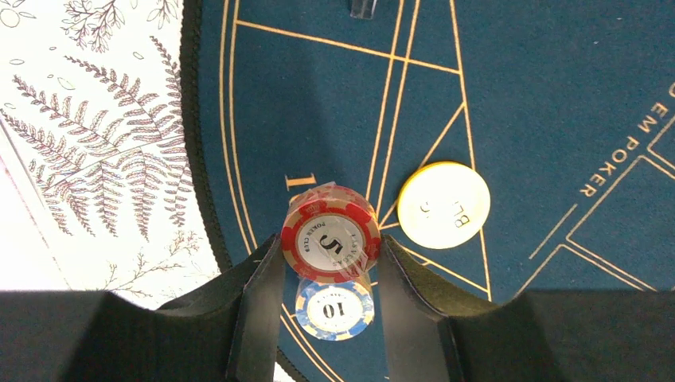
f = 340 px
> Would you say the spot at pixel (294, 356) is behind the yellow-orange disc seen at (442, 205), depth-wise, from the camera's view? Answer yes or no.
yes
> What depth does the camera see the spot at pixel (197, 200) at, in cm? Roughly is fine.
19
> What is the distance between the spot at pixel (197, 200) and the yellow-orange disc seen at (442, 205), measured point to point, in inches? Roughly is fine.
5
